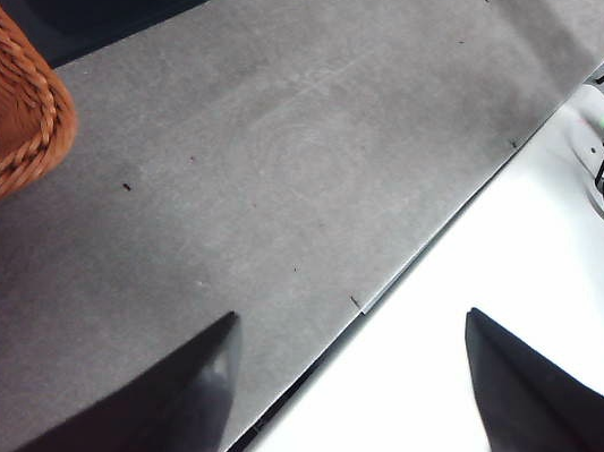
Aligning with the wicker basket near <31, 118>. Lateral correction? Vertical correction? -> 6.1in to the left; 0.9in up
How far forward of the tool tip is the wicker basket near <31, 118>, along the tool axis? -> 5.5in
